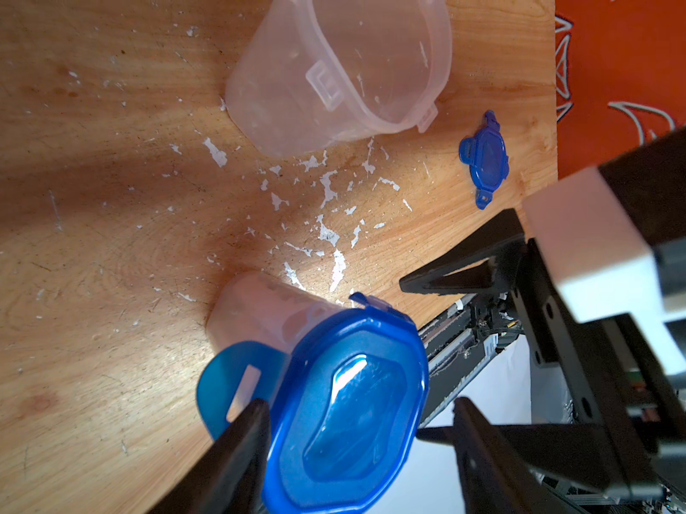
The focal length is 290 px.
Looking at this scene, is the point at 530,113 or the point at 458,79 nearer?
the point at 458,79

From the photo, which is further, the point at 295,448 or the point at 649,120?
the point at 649,120

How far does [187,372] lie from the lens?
0.220 metres

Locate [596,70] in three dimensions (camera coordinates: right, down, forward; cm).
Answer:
(48.8, -33.6, 51.6)

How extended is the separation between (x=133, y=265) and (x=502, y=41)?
518mm

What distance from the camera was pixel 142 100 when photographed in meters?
0.186

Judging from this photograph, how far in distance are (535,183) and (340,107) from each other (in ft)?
1.744

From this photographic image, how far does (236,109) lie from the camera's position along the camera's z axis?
0.199 meters

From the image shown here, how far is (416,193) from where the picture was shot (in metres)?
0.332

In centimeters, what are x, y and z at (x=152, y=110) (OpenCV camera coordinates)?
(-12.1, -8.8, 18.9)

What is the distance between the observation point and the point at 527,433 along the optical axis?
0.469 ft

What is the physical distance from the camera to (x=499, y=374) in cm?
50.1

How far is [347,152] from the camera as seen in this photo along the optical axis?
274 mm

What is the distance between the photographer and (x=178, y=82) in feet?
0.638

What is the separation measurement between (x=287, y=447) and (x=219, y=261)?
0.149 meters

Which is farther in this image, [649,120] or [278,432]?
[649,120]

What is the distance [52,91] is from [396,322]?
0.714 feet

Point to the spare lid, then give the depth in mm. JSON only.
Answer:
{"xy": [484, 157], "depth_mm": 388}
